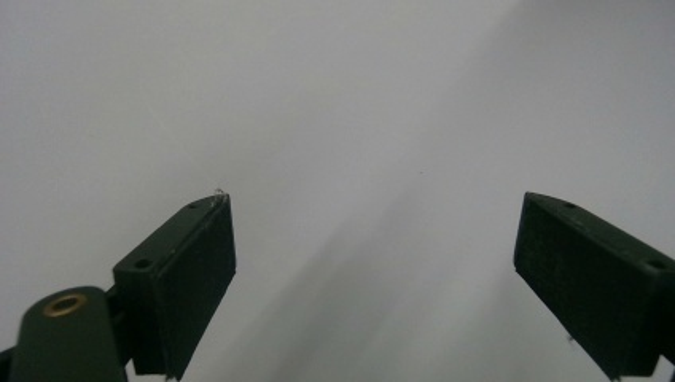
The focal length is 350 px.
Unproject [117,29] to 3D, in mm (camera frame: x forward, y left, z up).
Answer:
(232, 150, 110)

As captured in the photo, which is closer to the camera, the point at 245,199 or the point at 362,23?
the point at 245,199

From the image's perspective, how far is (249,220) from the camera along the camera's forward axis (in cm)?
15.8

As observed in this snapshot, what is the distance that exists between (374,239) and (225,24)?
0.590ft

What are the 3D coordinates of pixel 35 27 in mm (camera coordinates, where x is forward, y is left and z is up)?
(236, 208, 112)

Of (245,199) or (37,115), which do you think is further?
(37,115)

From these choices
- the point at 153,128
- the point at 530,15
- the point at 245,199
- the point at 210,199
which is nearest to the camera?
the point at 210,199

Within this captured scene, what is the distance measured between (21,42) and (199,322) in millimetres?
267

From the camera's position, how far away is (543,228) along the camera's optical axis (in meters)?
0.087

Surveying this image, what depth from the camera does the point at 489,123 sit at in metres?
0.181

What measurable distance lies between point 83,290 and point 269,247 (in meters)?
0.089

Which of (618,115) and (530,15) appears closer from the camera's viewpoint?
(618,115)

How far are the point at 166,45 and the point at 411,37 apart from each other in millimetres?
158

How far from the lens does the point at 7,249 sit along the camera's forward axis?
0.156 metres

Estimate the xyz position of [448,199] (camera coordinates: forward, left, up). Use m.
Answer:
(0.160, -0.051, -0.004)

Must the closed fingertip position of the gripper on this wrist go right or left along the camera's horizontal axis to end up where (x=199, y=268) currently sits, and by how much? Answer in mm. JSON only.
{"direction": "left", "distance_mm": 41}

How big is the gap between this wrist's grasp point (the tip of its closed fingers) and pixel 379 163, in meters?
0.063

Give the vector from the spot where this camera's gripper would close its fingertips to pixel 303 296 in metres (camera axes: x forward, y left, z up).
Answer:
(0.027, 0.024, -0.036)

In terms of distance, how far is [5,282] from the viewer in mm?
148

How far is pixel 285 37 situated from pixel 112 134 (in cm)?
11.8

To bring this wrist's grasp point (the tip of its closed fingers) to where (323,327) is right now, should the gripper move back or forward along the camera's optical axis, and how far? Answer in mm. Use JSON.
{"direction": "forward", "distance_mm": 21}

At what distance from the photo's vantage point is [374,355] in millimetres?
129

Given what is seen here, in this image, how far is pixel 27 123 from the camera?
193mm

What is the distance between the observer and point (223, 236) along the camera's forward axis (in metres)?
0.091

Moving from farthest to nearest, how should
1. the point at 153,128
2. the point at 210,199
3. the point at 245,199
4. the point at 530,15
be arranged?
the point at 530,15 → the point at 153,128 → the point at 245,199 → the point at 210,199

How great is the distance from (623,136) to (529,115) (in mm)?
45

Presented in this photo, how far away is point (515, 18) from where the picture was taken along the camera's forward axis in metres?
0.222
